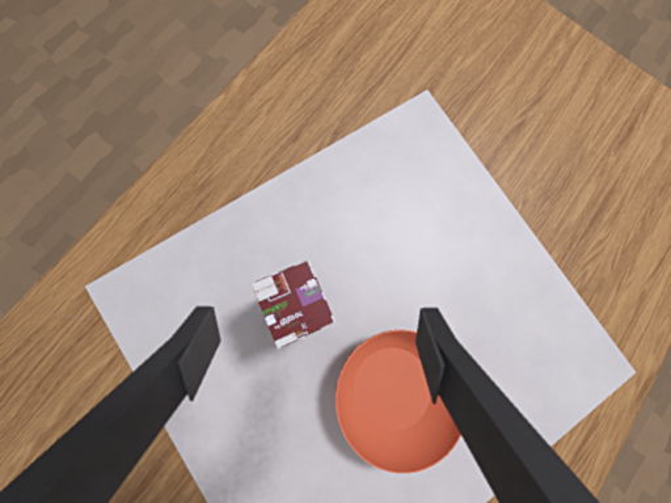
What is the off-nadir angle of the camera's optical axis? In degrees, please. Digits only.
11
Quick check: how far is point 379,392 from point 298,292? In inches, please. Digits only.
7
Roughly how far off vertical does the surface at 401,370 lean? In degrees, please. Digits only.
90
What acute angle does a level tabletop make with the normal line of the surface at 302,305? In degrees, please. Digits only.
90
